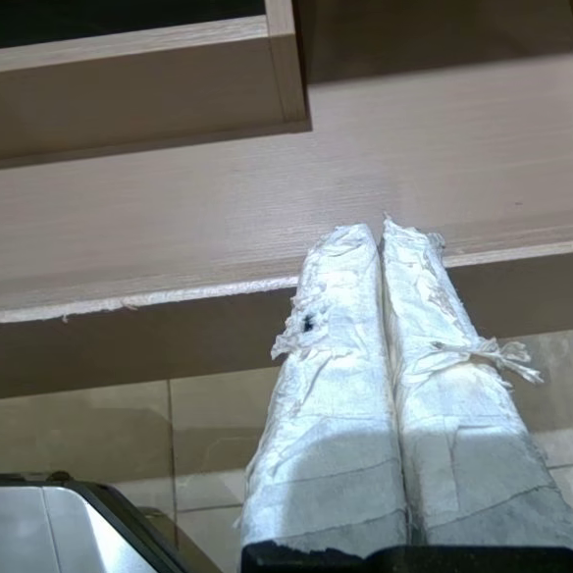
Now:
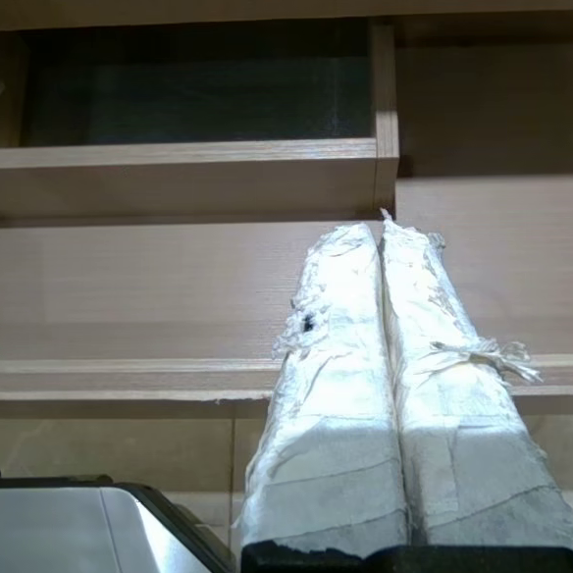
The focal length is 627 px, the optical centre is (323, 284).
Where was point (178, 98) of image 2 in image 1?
[57, 28]
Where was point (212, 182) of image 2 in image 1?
[83, 95]
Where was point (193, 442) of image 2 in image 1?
[126, 426]
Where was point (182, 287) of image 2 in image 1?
[70, 233]
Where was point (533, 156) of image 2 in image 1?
[461, 45]
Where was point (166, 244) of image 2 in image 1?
[48, 186]
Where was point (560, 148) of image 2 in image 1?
[491, 33]
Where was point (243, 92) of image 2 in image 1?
[131, 15]
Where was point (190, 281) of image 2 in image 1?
[79, 224]
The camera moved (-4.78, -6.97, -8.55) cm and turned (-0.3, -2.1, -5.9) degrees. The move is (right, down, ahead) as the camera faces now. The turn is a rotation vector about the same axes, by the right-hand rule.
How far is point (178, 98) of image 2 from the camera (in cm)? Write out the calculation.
Match in image 1: (57, 28)
Lens distortion: small
With the camera's turn undone = (57, 28) rotated by (0.3, 2.1, 5.9) degrees = (110, 3)
Disparity in y = 3 - 98 = -95 px
Pixels from centre = 3 - 284 = -281 px
Depth = (focal length × move down - pixels from centre × move ahead) / disparity = (627 × (-6.97) - (-281) × (-8.55)) / (-95) = (-4370.19 - 2402.55) / (-95) = -6772.74 / (-95) = 71.3 cm
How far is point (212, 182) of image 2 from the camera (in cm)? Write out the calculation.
Match in image 1: (83, 95)
Lens distortion: small
With the camera's turn undone = (83, 95) rotated by (0.3, 2.1, 5.9) degrees = (129, 72)
Disparity in y = 72 - 182 = -110 px
Pixels from centre = 72 - 284 = -212 px
Depth = (focal length × move down - pixels from centre × move ahead) / disparity = (627 × (-6.97) - (-212) × (-8.55)) / (-110) = (-4370.19 - 1812.6) / (-110) = -6182.79 / (-110) = 56.2 cm
